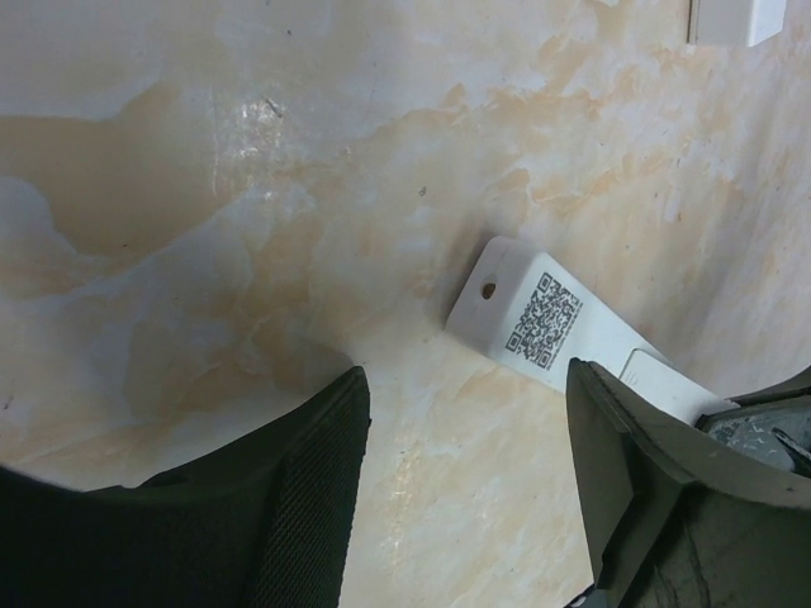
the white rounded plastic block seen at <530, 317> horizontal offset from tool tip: 0.017 m to the right
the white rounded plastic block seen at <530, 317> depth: 0.162 m
